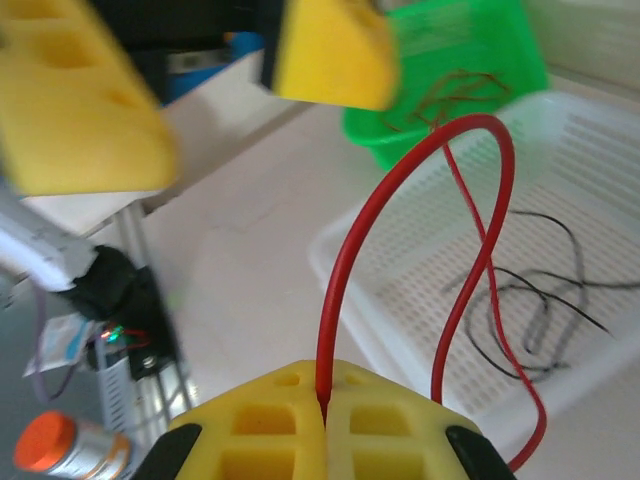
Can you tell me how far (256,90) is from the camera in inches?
31.60

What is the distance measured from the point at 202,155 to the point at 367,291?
52.1 centimetres

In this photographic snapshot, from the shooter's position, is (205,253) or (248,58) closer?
(205,253)

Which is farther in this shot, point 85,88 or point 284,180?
point 284,180

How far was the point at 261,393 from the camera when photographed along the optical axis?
0.075m

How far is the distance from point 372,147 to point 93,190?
47.7cm

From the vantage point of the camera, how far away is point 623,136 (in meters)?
0.392

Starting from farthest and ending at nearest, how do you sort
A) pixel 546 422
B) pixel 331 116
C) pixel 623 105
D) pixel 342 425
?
pixel 331 116 > pixel 623 105 > pixel 546 422 > pixel 342 425

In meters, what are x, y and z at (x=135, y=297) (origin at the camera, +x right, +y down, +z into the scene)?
(-0.254, 0.080, 0.545)

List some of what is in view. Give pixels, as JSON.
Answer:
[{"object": "red wire", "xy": [482, 120]}]

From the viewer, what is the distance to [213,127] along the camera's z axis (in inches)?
31.64

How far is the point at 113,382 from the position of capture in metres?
0.546

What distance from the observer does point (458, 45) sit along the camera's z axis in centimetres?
73.1

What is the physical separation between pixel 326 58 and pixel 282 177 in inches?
21.35

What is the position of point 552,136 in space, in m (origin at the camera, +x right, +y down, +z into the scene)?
(0.275, -0.122, 0.457)

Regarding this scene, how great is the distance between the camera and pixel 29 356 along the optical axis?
0.628 m

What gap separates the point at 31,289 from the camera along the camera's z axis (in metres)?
0.739

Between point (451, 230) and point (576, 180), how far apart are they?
153 millimetres
